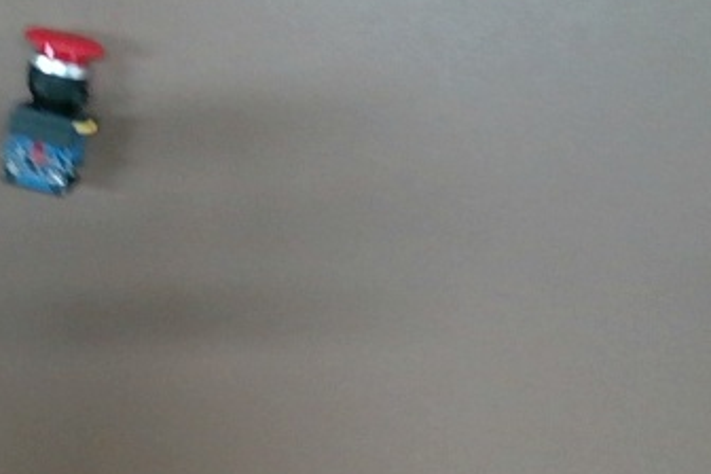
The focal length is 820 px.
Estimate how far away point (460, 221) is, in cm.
44.0
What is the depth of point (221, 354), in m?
0.47
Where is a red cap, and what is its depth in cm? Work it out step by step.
Pixel: (79, 49)
Opposite edges: (27, 37), (102, 56)
Size in the image = √((102 - 27)² + (56 - 37)²) = 77 px
Actual size ≈ 3.7 cm
Distance = focal length × actual size / size in the image = 820 × 3.7 / 77 = 39.4 cm
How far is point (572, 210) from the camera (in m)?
0.44
